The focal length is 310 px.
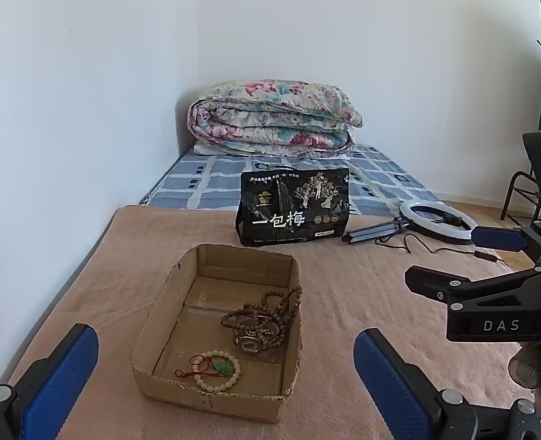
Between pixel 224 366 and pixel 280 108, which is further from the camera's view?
pixel 280 108

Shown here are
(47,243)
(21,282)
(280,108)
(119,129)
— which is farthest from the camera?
(280,108)

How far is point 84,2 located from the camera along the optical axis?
16.72 inches

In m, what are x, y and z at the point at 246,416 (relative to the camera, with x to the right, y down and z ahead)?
(-0.019, 0.206, 0.281)

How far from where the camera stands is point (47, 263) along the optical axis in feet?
1.348

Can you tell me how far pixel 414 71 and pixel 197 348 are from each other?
76.14 inches

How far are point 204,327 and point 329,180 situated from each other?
390mm

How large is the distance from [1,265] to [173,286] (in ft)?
0.833

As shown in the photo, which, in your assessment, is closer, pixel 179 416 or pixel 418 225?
pixel 179 416

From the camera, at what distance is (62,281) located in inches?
17.79

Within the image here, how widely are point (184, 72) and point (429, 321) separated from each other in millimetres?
1365

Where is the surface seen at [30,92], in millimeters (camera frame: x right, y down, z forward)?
(-349, -202, 335)

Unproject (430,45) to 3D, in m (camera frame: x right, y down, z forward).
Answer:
(1.040, -1.088, 1.542)

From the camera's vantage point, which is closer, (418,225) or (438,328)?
(438,328)

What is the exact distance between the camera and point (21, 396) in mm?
55

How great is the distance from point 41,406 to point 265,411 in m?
0.260

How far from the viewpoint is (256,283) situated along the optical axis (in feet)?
1.664

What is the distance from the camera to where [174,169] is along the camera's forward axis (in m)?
1.129

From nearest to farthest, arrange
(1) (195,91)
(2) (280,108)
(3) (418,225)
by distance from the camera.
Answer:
(3) (418,225), (2) (280,108), (1) (195,91)

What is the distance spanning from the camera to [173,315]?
402 mm

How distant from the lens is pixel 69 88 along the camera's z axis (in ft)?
1.452

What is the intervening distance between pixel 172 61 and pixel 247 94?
33.2 centimetres

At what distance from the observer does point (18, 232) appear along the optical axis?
341 mm
